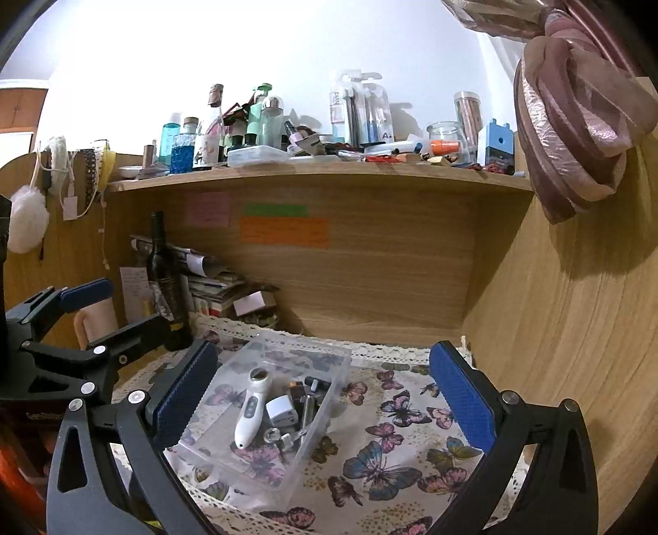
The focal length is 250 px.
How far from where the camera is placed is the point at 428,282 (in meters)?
0.51

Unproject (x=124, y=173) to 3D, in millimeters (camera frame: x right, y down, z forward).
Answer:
(-430, -216, 395)

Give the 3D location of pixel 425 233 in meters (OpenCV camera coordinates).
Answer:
(0.209, -0.080, 0.485)

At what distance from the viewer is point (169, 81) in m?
0.53

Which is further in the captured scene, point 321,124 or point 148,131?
point 148,131

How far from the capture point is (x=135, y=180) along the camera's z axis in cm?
36.4

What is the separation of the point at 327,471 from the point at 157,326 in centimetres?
25.8

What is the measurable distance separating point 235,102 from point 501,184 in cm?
60.7

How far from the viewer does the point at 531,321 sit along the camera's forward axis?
0.24 meters

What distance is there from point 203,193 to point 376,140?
0.43m

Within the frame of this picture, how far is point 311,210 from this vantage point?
0.52m

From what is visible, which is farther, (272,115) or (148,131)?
(148,131)

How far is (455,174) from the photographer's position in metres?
0.26

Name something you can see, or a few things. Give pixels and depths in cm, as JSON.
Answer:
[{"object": "butterfly-cloth tabletop", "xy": [395, 457], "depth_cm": 25.4}]

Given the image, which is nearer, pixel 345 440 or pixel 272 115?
pixel 345 440

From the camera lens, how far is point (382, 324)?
1.817ft

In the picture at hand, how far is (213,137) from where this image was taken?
13.57 inches

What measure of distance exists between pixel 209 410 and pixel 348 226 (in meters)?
0.43
